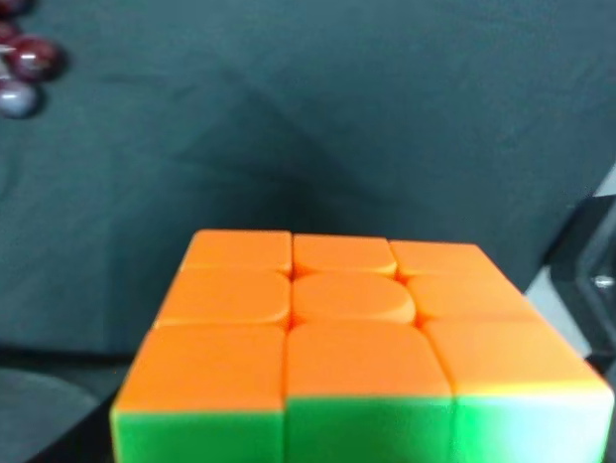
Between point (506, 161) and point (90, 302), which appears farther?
point (506, 161)

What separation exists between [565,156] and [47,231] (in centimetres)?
30.1

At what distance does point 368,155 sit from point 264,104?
5.8 cm

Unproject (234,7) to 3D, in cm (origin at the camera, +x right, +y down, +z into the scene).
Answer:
(-3.6, -10.9, 29.4)

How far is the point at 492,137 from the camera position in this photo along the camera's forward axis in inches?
13.46

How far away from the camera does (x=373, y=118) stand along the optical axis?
0.30 meters

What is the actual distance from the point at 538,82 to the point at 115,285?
267 millimetres

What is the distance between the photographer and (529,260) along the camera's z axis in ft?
1.20

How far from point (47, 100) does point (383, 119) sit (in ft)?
0.52

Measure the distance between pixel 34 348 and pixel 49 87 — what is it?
0.11 meters

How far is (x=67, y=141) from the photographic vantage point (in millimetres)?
271

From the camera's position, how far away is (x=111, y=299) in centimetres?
28.1

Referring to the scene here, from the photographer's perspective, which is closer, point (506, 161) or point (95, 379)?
point (95, 379)

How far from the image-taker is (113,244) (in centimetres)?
28.2

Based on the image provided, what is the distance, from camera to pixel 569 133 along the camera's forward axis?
0.38 meters

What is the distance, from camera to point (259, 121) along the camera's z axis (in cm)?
29.9

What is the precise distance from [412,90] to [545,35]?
0.12 m

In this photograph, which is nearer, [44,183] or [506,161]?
[44,183]

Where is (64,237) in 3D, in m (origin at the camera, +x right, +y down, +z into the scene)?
(-0.109, 0.003, 0.272)

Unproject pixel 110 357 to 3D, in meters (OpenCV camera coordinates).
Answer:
(-0.090, 0.057, 0.277)

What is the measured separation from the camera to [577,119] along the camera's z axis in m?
0.39
